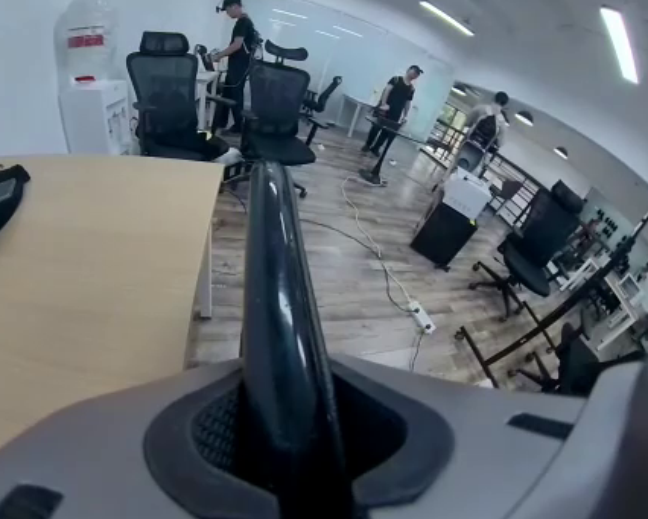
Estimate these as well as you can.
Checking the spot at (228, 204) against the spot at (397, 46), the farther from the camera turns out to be the spot at (397, 46).
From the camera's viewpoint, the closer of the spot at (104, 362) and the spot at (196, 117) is the spot at (104, 362).
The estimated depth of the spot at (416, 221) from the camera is 2.58m.
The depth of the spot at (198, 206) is 0.43m.
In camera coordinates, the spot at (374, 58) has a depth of 4.13m.
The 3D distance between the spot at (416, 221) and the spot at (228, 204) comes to 2.02m.
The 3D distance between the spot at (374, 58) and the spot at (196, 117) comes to 4.86m.
